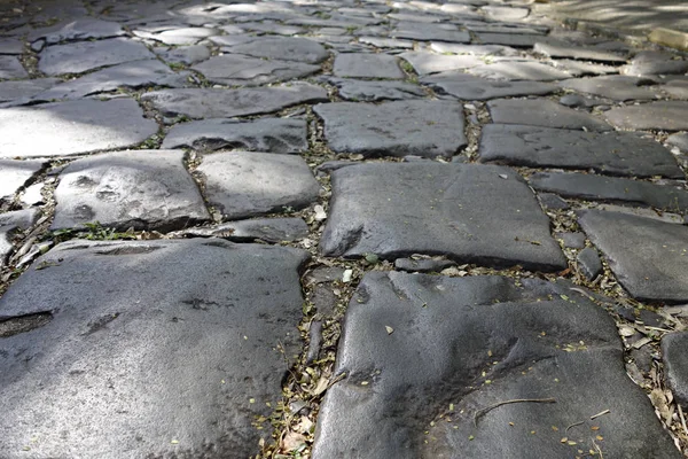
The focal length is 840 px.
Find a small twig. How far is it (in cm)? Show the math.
Location: (507, 403)
Opposite edges: (474, 415), (553, 398)
Size in the image = sqrt((553 - 474)^2 + (415 - 398)^2) = 81 px
Physical size ≈ 10.6 cm
Distance from the camera = focal length * physical size / size in the image = 840 * 10.6 / 81 = 109.9 cm
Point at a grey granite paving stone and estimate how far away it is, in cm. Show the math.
Location: (439, 215)
Opposite edges: (331, 203), (547, 226)
Size in the image = sqrt((547 - 331)^2 + (226 - 203)^2) = 217 px
Physical size ≈ 38.8 cm
Distance from the camera = focal length * physical size / size in the image = 840 * 38.8 / 217 = 150.2 cm
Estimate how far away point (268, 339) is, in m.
1.198
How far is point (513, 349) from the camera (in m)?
1.192
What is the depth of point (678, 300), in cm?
131.9
